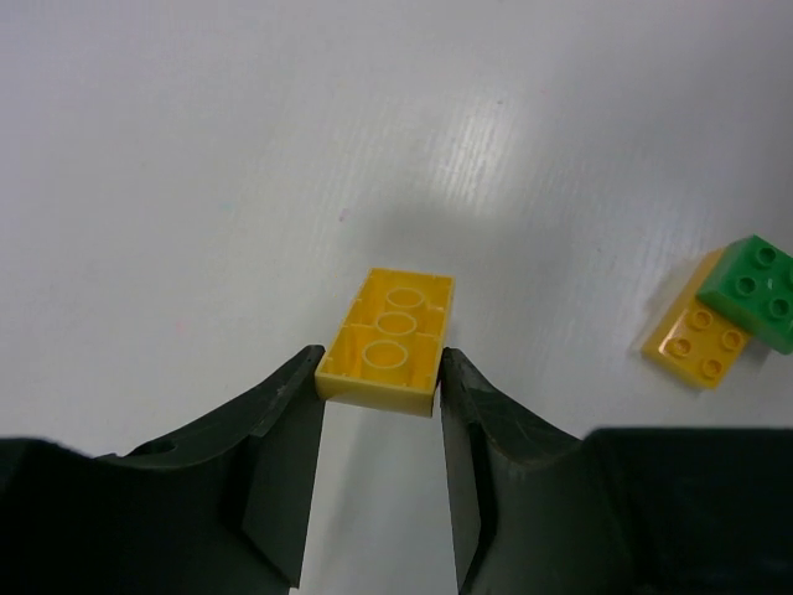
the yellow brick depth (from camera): 14.4 centimetres
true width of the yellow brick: 3.1 centimetres
